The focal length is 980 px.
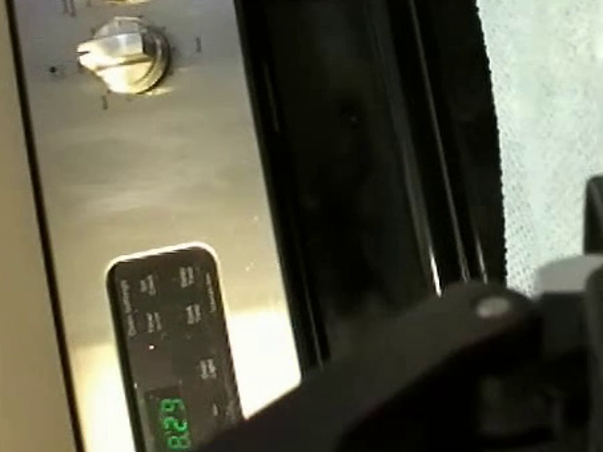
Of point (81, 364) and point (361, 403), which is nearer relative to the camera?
point (361, 403)

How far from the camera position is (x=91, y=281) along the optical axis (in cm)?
69.4

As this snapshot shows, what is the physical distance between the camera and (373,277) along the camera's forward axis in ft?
2.357

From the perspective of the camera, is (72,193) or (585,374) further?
(72,193)

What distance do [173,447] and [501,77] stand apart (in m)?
0.370

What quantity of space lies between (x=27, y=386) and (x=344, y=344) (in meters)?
0.237

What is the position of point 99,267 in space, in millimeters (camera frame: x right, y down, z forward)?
(-132, 27, 693)

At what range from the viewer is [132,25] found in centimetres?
68.0

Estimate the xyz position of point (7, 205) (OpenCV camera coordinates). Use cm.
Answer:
(-21.2, -1.7, 77.2)

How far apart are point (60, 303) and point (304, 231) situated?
6.62 inches

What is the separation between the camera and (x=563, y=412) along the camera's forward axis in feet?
0.402

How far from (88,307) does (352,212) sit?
18.9 cm

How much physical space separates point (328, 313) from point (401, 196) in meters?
0.101

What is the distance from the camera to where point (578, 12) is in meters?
0.315

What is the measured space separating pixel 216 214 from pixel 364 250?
114 millimetres

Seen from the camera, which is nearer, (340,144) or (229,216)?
(229,216)

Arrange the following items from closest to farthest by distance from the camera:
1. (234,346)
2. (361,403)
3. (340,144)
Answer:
(361,403) → (234,346) → (340,144)

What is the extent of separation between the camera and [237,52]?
2.203 ft

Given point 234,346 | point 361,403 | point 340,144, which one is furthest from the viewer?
point 340,144

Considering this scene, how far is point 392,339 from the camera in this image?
11.5cm

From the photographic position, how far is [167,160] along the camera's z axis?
68.1cm

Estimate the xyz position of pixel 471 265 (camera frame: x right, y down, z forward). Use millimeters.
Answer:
(122, 29, 695)

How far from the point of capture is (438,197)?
704 mm
